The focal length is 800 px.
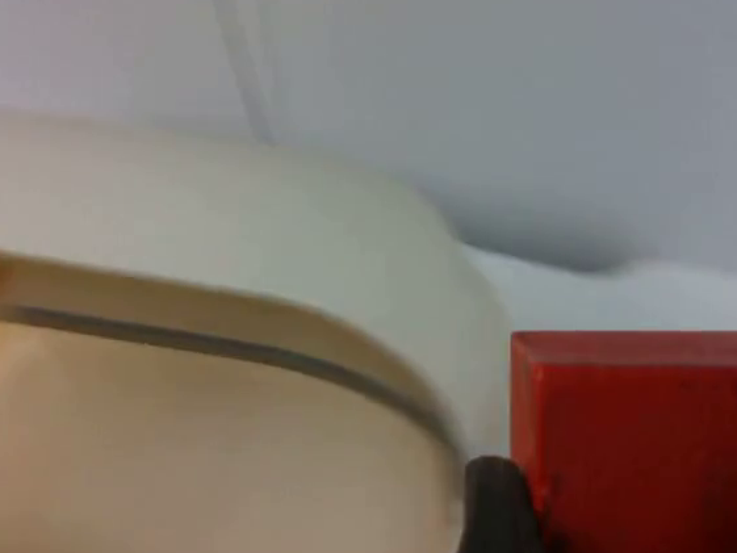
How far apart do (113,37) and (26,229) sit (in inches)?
5.84

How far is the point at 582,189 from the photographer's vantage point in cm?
52.6

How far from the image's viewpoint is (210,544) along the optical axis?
17.12 inches

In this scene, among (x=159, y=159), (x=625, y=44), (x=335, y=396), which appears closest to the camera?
(x=625, y=44)

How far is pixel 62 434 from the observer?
1.589 ft

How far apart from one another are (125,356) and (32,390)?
58 millimetres

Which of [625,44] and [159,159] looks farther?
[159,159]

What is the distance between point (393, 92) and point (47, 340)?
0.273 m

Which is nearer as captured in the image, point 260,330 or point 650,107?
point 650,107

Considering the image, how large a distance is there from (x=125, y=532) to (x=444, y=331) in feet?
0.687

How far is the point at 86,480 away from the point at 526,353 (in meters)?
0.415

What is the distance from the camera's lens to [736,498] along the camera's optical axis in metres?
0.096

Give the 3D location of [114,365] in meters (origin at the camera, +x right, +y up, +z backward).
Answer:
(-0.159, -0.056, -0.508)

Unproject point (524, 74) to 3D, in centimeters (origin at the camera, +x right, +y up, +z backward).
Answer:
(8.9, 11.6, -46.1)

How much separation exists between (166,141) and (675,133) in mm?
371

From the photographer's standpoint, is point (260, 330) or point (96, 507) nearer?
point (96, 507)

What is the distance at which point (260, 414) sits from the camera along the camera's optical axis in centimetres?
48.0

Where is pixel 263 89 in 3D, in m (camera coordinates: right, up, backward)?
(-0.072, 0.127, -0.554)

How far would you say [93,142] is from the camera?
62.9 centimetres

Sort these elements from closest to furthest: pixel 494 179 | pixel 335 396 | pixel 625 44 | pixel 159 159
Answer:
pixel 625 44 → pixel 335 396 → pixel 494 179 → pixel 159 159

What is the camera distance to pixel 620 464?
0.097 meters

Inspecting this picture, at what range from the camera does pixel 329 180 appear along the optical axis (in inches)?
22.43

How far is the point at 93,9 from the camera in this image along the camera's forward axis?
0.544 meters
